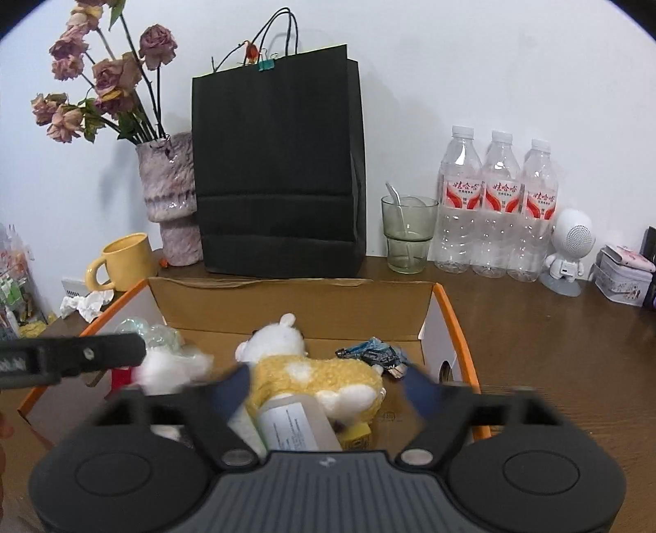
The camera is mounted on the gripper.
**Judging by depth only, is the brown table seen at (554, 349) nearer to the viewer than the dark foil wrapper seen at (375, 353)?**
No

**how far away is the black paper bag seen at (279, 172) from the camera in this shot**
Approx. 38.6 centimeters

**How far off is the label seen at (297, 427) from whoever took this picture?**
Approx. 15.5 centimeters

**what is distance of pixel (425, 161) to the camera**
Approx. 43.0 centimeters

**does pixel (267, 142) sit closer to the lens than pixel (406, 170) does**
Yes

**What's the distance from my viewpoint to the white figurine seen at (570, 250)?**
Approx. 36.0 centimeters

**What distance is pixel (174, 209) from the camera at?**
Approx. 45.5 centimeters

